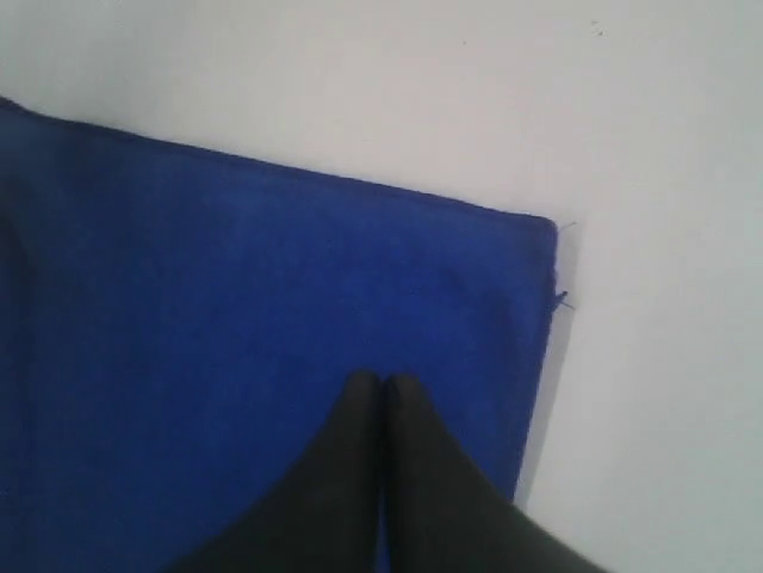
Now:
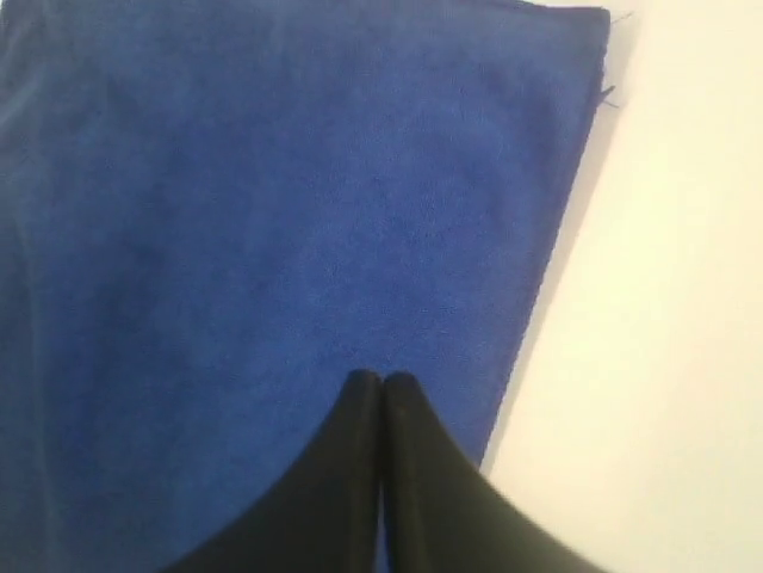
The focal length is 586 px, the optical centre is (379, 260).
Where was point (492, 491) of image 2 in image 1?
on the gripper
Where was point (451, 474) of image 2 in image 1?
on the gripper
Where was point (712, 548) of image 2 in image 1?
out of view
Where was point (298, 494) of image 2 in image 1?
on the gripper
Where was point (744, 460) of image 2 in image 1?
out of view
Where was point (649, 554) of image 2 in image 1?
out of view
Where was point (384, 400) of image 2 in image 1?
on the gripper
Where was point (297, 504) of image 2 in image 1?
on the gripper
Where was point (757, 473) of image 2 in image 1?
out of view
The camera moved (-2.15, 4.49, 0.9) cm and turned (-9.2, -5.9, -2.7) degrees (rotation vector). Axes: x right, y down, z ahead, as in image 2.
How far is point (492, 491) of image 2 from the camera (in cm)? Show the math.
Match in image 1: it moves with the camera, so can't triangulate
Depth by eye ≈ 7.7 cm
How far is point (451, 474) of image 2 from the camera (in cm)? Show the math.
Match in image 1: it moves with the camera, so can't triangulate
Depth by eye ≈ 8.0 cm
